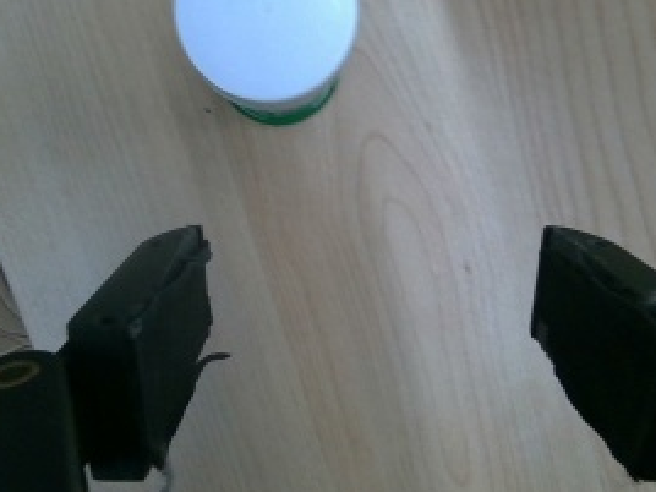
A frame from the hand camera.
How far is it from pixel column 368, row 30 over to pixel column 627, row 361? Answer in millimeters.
128
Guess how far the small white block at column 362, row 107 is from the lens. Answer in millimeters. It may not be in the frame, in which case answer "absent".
absent
